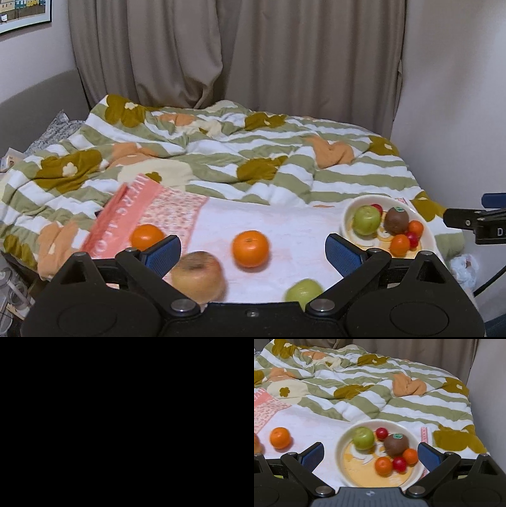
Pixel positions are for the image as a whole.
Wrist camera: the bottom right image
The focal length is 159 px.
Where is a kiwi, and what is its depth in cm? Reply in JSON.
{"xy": [396, 444], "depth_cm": 33.7}
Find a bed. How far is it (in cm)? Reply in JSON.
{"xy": [367, 395], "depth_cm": 78.2}
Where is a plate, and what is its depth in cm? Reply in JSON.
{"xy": [344, 439], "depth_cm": 36.6}
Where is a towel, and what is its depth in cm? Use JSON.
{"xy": [316, 424], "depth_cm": 42.9}
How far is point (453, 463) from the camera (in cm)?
7.6
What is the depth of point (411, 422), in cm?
66.5
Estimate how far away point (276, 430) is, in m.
0.346
